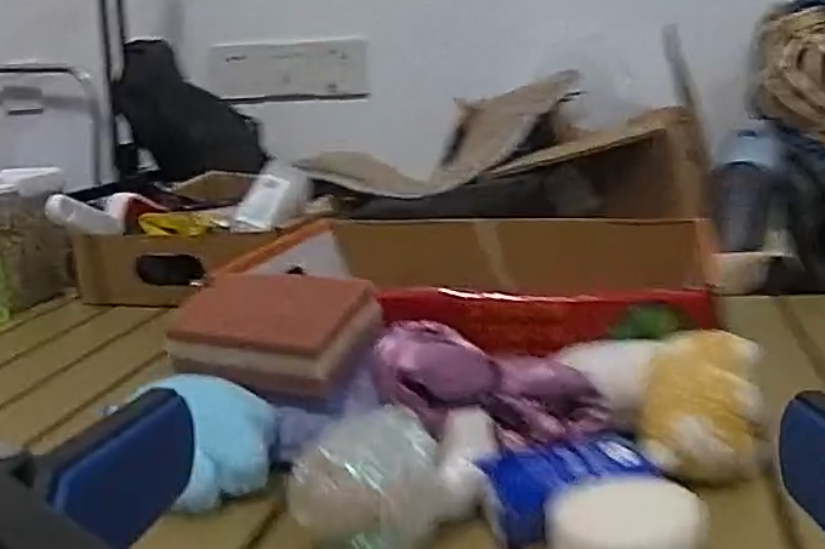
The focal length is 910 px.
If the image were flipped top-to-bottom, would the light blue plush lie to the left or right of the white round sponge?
left

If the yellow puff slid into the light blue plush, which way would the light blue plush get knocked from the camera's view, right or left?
left

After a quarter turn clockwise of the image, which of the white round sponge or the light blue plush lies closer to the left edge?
the white round sponge

